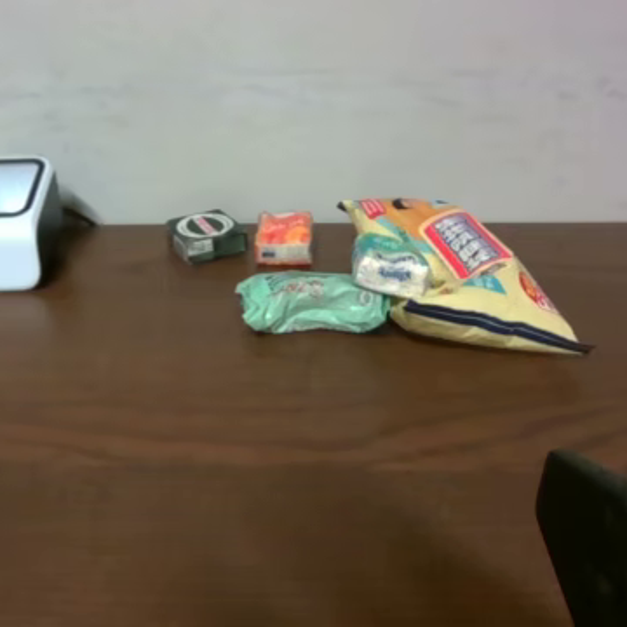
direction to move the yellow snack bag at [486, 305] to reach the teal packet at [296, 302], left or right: left
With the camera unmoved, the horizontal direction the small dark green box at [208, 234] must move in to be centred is right.
